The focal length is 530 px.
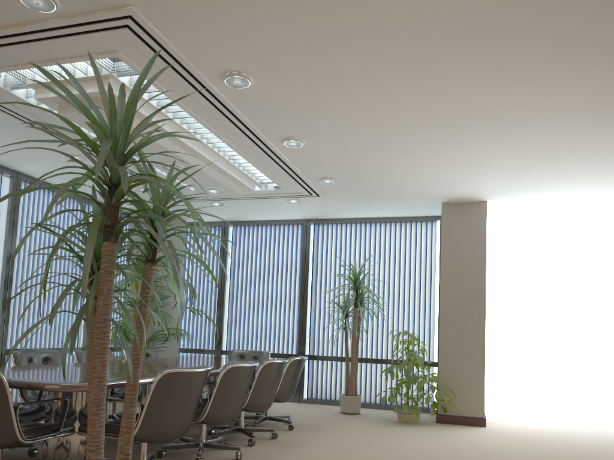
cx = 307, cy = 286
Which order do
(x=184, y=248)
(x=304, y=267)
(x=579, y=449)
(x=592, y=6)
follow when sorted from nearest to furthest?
(x=592, y=6) → (x=579, y=449) → (x=304, y=267) → (x=184, y=248)

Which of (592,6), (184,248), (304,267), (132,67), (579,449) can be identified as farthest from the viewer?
(184,248)

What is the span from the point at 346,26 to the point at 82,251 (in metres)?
2.30

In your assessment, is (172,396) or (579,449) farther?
(579,449)

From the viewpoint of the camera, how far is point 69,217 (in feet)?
25.5

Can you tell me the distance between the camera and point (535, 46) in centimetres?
341

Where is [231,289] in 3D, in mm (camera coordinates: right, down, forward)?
(-1320, 60, 9273)

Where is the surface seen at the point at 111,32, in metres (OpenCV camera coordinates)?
(-1.27, -1.65, 3.43)

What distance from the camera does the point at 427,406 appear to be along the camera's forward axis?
811 centimetres

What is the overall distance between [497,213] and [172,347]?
5727mm

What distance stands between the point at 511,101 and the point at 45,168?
539 cm

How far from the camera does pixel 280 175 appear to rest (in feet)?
21.1

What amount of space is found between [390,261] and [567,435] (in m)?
3.54

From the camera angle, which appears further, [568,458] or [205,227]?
[205,227]

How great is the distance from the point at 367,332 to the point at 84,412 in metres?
5.18

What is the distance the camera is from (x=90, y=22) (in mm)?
3332

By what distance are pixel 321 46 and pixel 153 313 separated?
92.5 inches

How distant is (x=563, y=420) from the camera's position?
784 centimetres

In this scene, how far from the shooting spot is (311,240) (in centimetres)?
892

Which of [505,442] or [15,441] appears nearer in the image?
[15,441]

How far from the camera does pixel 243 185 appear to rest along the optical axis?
6617 millimetres

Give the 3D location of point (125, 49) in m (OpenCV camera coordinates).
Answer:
(-1.26, -1.64, 3.66)

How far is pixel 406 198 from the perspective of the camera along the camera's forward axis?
7282 millimetres
